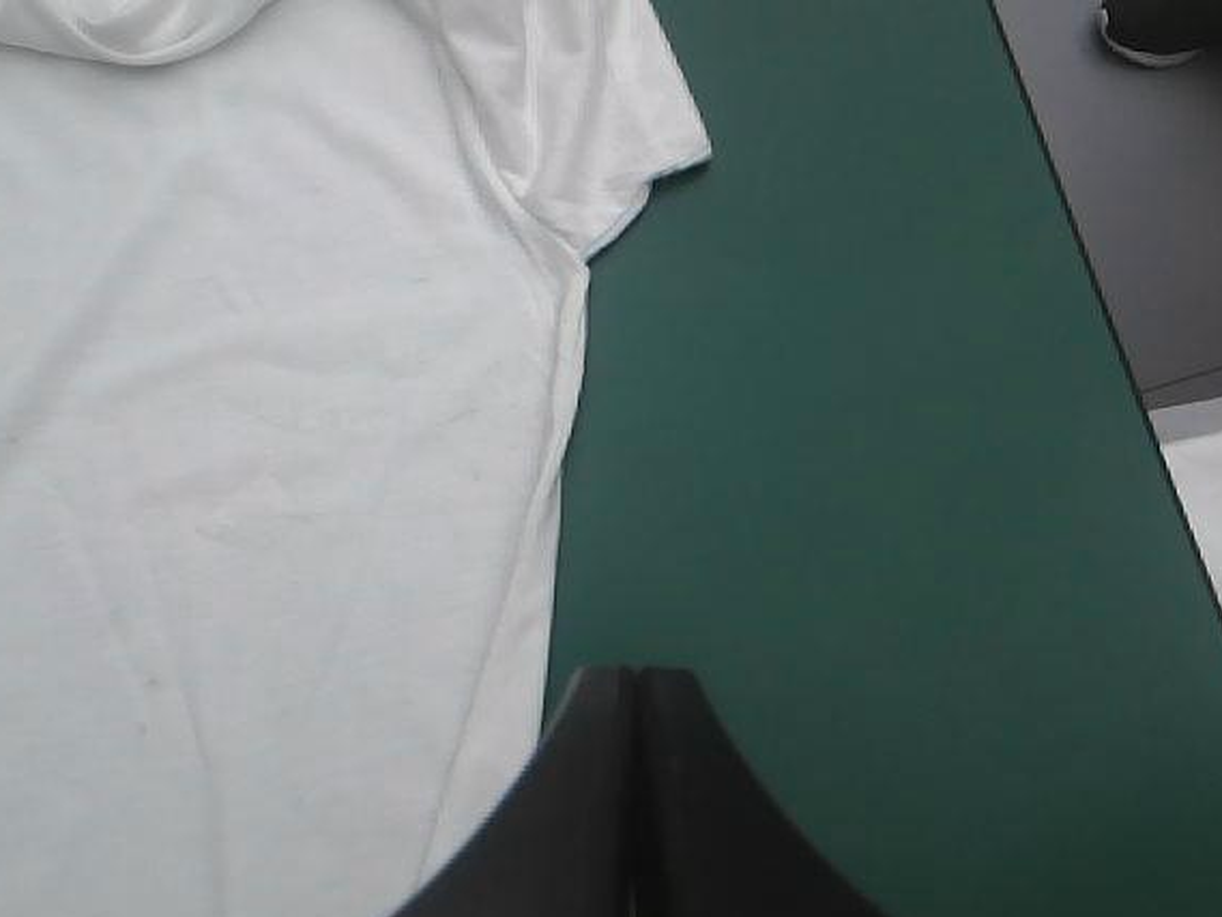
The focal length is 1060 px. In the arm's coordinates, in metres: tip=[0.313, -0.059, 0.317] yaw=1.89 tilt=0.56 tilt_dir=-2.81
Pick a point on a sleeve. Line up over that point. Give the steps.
Sleeve: at (580, 129)
Going straight down, the gripper lands at: (628, 700)
Offset right in the image ~ -0.021 m
Offset up in the image ~ 0.205 m
Image right, in the arm's axes = (cos(yaw), sin(yaw)) = (cos(1.89), sin(1.89)) = (-0.314, 0.949)
Image up, in the arm's axes = (-sin(yaw), cos(yaw)) = (-0.949, -0.314)
Move = offset right * image right + offset up * image up = -0.021 * (-0.314, 0.949) + 0.205 * (-0.949, -0.314) = (-0.188, -0.084) m
Goal = tip + move = (0.313, -0.059) + (-0.188, -0.084) = (0.125, -0.143) m
Length of the move = sqrt((-0.188)**2 + (-0.084)**2) = 0.206 m
Already lined up (within 0.02 m)? 0.206 >= 0.02, so no
